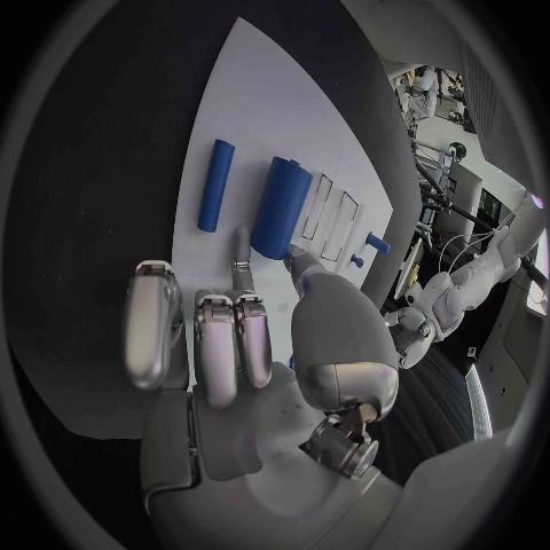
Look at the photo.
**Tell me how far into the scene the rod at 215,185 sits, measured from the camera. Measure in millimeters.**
Approx. 90 mm.

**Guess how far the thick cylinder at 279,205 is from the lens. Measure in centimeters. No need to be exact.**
Approx. 11 cm.

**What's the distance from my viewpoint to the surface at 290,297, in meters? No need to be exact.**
Approx. 0.20 m.

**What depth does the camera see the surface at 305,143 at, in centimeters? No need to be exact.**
Approx. 12 cm.

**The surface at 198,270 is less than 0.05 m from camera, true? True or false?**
False.

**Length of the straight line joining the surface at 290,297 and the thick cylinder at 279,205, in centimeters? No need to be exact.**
Approx. 12 cm.

